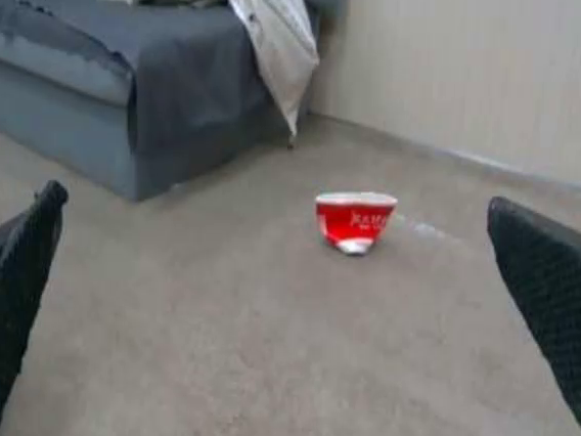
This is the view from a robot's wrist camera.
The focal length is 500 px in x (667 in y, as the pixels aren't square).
<question>From the viewpoint of this shot, is pixel x=292, y=107 under 3 feet away? Answer yes or no.</question>
<answer>no</answer>
<question>how far is it pixel x=514, y=395 to pixel x=307, y=413
Report lengths in feet.</question>
<answer>1.0 feet</answer>
<question>which of pixel x=514, y=395 and pixel x=304, y=100 does the camera see from farther away</question>
<answer>pixel x=304, y=100</answer>
<question>Kindly provide the distance between pixel x=68, y=42 and pixel x=292, y=107. Report lengths in feet.</question>
<answer>1.9 feet</answer>
<question>Estimate the real-world distance between pixel x=304, y=100 and pixel x=187, y=8. Report lengths in feet.</question>
<answer>1.7 feet</answer>
<question>Is it pixel x=307, y=413 or pixel x=187, y=8 that's closer to the camera?</question>
<answer>pixel x=307, y=413</answer>
